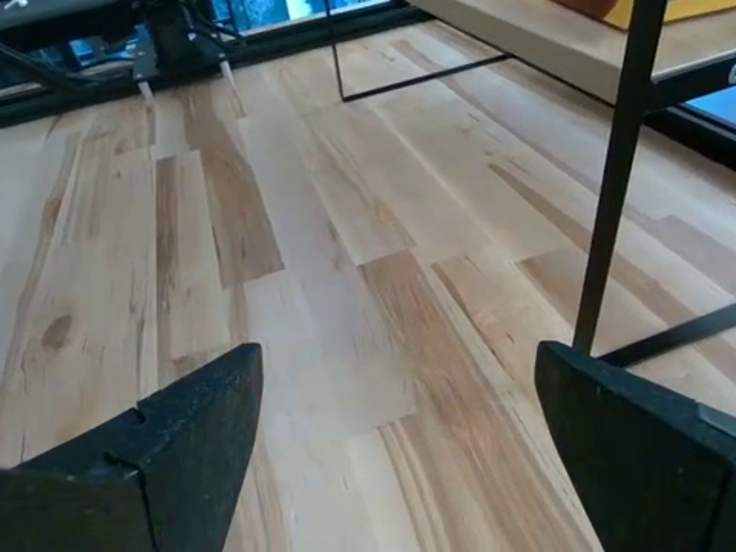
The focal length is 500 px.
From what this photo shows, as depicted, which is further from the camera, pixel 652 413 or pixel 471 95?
pixel 471 95

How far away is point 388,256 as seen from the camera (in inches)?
13.17

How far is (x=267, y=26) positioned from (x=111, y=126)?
0.951 feet

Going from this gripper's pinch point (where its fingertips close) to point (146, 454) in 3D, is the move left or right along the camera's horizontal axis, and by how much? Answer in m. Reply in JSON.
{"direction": "left", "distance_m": 0.036}

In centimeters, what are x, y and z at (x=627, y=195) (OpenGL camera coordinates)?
(18.3, 5.7, -35.2)

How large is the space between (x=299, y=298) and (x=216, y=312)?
2.12 inches

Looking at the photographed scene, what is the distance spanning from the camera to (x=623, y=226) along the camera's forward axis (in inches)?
12.87

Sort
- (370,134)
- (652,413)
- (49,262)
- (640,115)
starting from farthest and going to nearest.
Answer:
(370,134)
(49,262)
(640,115)
(652,413)

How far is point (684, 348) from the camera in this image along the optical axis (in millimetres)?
250

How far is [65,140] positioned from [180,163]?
195 millimetres

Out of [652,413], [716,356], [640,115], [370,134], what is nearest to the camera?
[652,413]

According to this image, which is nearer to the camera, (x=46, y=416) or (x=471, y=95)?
(x=46, y=416)

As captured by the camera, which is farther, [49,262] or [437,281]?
[49,262]

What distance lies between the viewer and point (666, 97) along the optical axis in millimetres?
153

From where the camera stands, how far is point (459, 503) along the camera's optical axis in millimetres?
208

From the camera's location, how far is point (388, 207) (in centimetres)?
37.7

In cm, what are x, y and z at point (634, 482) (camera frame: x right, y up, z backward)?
(3.9, -3.0, -7.4)

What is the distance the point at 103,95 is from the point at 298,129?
1.064 feet

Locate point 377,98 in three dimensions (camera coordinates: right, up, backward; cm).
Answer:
(1.1, 19.0, -53.3)

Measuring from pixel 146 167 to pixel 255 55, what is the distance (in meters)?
0.291

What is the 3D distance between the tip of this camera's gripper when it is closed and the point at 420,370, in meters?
0.157

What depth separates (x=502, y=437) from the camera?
228 millimetres

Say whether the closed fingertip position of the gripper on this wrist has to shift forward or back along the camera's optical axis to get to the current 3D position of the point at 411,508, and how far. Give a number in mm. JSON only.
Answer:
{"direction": "forward", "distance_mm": 100}

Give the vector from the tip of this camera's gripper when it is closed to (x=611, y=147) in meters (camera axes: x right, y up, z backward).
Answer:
(0.073, 0.061, -0.057)

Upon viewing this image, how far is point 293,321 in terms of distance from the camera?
0.300m

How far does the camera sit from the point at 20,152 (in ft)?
1.827

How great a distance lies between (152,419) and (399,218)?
1.005 ft
